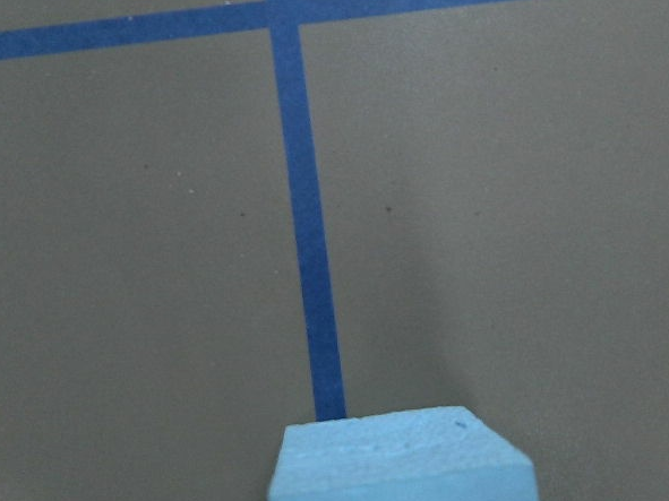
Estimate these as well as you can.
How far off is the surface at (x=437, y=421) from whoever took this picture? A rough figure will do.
6 inches from the camera.
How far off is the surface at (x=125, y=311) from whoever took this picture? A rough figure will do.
7 inches from the camera.
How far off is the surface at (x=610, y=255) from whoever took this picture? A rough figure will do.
7 inches from the camera.
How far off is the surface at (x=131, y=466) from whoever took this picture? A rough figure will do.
7 inches from the camera.
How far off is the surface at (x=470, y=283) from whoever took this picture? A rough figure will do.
7 inches from the camera.
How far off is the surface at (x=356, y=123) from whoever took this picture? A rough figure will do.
7 inches from the camera.
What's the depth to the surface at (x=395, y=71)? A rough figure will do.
Looks like 7 inches.
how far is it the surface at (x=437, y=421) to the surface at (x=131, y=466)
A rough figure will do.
4 inches
